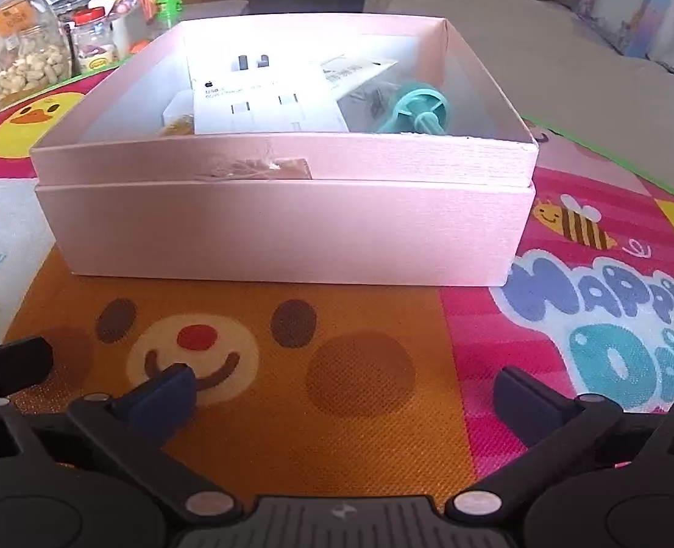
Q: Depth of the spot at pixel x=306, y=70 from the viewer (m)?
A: Approx. 0.217 m
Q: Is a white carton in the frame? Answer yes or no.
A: Yes
